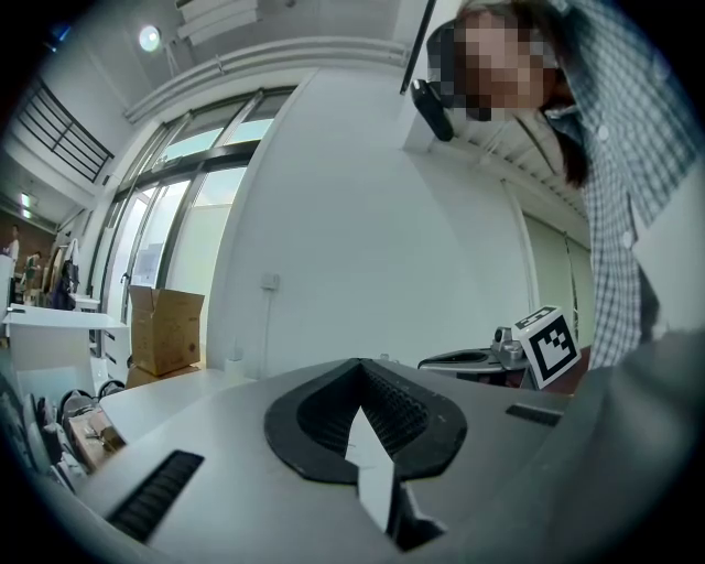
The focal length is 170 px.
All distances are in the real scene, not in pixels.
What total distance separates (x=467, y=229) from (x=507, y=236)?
0.456m

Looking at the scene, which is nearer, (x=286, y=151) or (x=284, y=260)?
(x=284, y=260)

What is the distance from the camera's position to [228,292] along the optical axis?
0.797 metres

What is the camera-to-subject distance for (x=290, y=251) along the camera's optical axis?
0.871 metres

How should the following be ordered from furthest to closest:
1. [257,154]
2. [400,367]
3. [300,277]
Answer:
[257,154], [300,277], [400,367]

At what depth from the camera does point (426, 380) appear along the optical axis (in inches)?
3.07

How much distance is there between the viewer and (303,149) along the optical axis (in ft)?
3.315

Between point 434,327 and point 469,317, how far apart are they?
266 millimetres

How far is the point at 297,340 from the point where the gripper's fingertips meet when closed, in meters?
0.786

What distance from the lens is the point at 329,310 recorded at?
835 mm

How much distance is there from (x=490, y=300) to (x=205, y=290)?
213.8 centimetres

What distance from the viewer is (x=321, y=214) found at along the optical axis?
92.4cm

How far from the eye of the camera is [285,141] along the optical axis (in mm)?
1017

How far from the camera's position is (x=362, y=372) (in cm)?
10.2

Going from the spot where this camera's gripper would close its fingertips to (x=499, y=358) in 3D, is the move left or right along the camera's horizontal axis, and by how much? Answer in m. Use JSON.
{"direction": "right", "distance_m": 0.189}

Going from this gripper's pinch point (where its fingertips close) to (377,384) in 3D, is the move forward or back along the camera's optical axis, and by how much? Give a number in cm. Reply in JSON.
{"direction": "back", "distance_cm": 1.9}

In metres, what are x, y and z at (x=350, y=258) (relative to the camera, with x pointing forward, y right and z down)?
(0.892, -0.021, -0.120)

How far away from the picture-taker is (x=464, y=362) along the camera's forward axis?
183mm

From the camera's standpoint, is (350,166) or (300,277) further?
(350,166)

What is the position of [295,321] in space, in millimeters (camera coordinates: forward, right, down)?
(810, -301, 209)

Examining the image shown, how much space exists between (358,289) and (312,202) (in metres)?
0.593

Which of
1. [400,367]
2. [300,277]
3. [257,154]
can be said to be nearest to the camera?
[400,367]

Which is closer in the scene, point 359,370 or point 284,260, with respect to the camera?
point 359,370

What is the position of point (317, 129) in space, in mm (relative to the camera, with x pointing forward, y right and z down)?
(1063, -301, -1234)

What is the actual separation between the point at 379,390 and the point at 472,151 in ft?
6.033

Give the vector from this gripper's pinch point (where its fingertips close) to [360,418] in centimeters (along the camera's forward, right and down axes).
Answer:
(35.1, 1.2, 40.7)

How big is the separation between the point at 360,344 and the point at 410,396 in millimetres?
798
